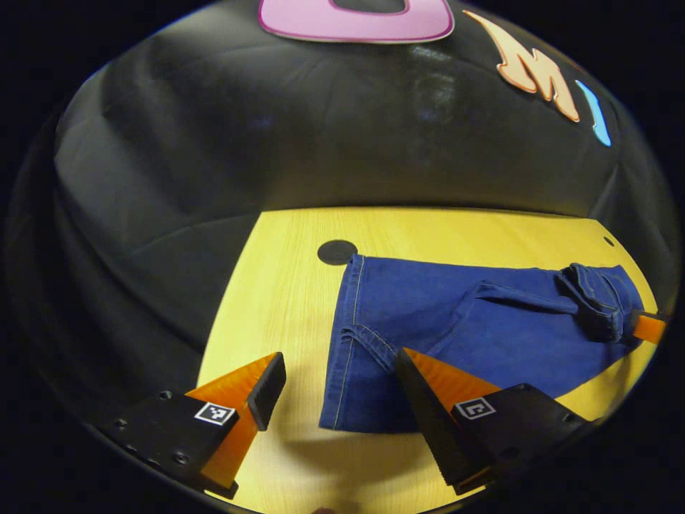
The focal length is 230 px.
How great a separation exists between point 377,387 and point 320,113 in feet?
1.211

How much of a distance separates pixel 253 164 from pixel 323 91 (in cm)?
16.3

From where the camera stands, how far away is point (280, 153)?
0.992 feet

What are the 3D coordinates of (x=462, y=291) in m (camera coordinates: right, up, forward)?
(0.141, -0.045, 0.239)

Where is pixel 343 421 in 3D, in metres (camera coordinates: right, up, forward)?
(0.002, -0.148, 0.137)

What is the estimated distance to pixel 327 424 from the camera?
136 mm

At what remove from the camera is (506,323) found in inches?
7.64

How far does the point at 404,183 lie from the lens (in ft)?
1.199

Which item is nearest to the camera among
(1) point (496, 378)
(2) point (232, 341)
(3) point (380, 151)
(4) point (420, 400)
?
(4) point (420, 400)

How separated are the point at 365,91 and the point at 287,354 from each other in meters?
0.377

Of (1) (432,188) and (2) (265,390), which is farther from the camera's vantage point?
(1) (432,188)

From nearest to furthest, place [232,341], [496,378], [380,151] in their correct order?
[496,378] < [232,341] < [380,151]

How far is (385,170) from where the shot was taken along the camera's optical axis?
1.130 feet

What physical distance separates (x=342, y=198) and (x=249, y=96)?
0.248 metres

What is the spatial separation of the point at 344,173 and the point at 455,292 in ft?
0.843

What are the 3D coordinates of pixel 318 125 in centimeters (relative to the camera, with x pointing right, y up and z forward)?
(-3.3, 21.4, 27.5)

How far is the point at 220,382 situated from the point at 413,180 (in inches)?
15.71

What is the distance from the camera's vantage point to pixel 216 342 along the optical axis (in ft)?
0.672

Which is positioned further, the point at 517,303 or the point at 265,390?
the point at 517,303

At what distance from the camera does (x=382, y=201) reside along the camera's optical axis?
394 millimetres

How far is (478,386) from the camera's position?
3.18 inches

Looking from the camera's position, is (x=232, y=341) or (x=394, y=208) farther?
(x=394, y=208)

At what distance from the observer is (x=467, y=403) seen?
6.4 centimetres
